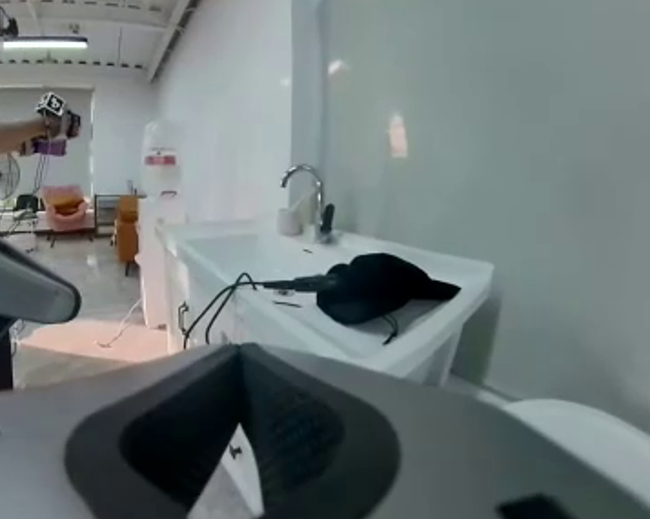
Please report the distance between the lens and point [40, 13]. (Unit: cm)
108.7 centimeters
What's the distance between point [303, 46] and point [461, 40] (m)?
0.662 meters
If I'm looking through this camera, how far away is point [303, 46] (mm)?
986 millimeters
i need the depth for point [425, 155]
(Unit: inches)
33.2 inches
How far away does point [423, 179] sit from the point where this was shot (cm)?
86.7 centimeters
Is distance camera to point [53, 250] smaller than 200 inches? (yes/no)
yes
